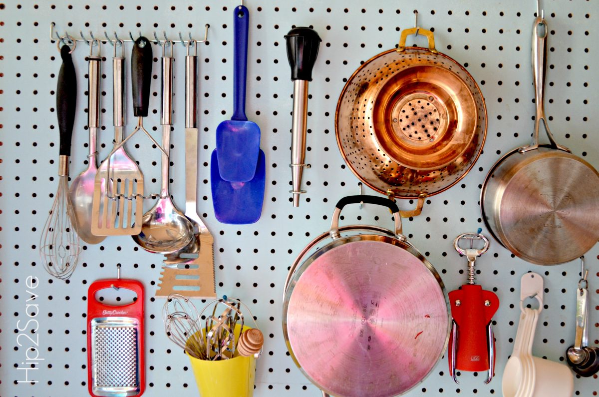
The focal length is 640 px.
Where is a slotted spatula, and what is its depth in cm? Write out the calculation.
Pixel: (200, 249)
Edges: (189, 296), (195, 42)
Span in the image = √((195 - 189)² + (296 - 42)²) = 254 px
True span ≈ 33.6 cm
Distance = focal length · true span / span in the image = 640 · 33.6 / 254 = 84.7 cm
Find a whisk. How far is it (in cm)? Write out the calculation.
Pixel: (63, 208)
Edges: (59, 278), (66, 37)
Span in the image = √((66 - 59)² + (278 - 37)²) = 241 px
True span ≈ 32.3 cm
Distance = focal length · true span / span in the image = 640 · 32.3 / 241 = 85.8 cm
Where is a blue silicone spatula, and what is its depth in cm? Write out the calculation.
Pixel: (238, 125)
Edges: (236, 181), (242, 5)
Span in the image = √((242 - 236)² + (181 - 5)²) = 176 px
True span ≈ 22.8 cm
Distance = focal length · true span / span in the image = 640 · 22.8 / 176 = 82.9 cm
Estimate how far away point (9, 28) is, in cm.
85.0
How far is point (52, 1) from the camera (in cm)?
84.9
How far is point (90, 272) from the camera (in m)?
0.860
